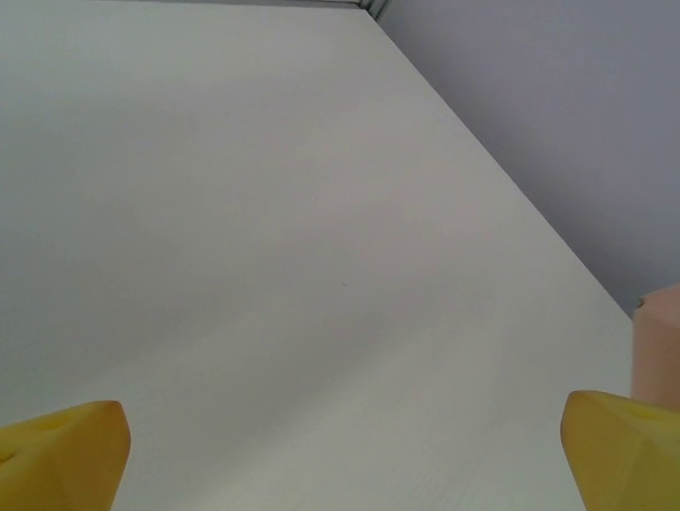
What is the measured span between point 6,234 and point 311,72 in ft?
1.15

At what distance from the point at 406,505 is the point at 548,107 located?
20.71 inches

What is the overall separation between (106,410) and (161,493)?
0.16m

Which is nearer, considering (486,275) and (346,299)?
(346,299)

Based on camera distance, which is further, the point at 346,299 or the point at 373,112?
the point at 373,112

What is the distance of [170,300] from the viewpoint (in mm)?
271

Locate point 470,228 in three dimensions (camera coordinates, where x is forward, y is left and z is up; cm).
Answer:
(48.8, -14.4, 3.0)

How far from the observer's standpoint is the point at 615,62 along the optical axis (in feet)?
1.73

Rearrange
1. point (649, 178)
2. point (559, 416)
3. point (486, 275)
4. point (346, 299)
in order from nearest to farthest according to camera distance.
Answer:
point (346, 299) → point (559, 416) → point (486, 275) → point (649, 178)

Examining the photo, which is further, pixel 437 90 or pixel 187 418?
pixel 437 90

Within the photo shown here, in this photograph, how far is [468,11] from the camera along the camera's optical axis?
61.1cm

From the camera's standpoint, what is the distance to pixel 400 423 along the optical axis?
31.1 centimetres

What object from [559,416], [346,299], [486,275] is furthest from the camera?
[486,275]

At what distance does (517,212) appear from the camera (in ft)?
1.85

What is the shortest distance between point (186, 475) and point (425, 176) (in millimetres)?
382

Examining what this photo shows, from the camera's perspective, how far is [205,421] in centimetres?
24.6

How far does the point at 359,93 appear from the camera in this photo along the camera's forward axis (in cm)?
51.7

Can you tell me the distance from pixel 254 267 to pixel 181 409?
0.361ft

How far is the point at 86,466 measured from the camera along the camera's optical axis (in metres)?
0.08

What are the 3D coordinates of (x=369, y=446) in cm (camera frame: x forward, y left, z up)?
(29.0, -2.0, -12.6)

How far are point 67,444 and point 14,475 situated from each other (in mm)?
11

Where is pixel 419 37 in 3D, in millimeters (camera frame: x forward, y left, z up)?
(666, -119, 329)

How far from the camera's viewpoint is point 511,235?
526 mm
